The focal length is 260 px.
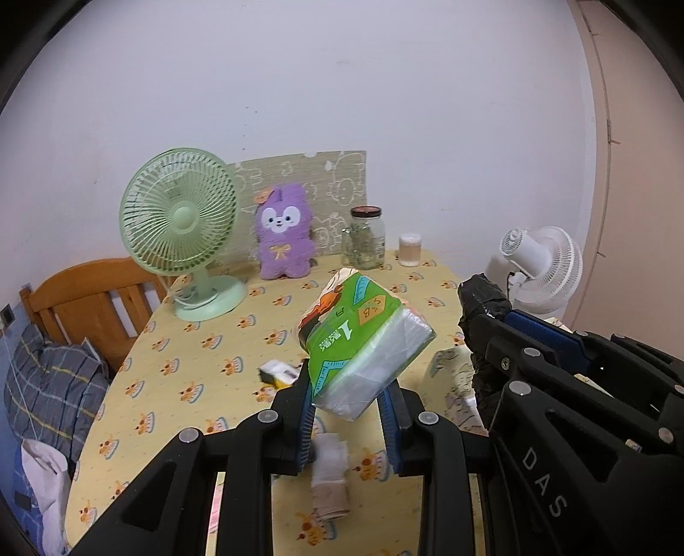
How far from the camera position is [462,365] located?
0.234 m

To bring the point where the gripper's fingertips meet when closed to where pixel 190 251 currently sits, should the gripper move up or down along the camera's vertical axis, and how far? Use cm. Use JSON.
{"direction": "up", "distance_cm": 11.3}

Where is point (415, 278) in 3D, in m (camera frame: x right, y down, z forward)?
(0.157, -0.046, 0.570)

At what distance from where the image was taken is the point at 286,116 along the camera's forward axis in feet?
1.675

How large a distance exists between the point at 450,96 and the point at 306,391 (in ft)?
2.616

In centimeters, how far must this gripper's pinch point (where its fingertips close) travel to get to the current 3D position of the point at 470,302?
7.6

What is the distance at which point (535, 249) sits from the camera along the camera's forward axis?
598mm

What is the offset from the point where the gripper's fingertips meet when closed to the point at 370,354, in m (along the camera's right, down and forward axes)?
(0.009, -0.015, -0.038)

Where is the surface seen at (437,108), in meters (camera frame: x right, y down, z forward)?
(0.249, -0.515, 0.542)

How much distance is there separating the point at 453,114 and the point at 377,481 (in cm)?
81.6

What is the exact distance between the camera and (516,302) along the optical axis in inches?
27.98

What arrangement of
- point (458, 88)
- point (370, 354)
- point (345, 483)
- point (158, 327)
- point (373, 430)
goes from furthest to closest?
point (458, 88)
point (158, 327)
point (373, 430)
point (345, 483)
point (370, 354)

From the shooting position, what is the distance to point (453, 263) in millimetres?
786

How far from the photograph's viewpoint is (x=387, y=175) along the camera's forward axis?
62.6 centimetres

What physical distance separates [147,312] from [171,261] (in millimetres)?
454

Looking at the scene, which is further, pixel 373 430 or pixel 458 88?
pixel 458 88

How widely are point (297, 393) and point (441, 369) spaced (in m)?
0.156

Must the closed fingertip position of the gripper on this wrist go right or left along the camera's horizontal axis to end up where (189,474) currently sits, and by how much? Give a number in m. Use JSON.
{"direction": "left", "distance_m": 0.039}

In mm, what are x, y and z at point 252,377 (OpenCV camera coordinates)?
(-128, 109, 339)

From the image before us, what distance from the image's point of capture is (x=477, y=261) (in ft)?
2.628

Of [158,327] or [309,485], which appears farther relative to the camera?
[158,327]

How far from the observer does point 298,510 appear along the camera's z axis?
0.185 metres

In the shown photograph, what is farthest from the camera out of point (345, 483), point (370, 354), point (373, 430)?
point (373, 430)

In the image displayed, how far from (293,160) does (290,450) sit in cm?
64.0

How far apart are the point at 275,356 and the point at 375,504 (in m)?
0.251

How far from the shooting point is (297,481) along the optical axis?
0.698ft

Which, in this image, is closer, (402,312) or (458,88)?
(402,312)
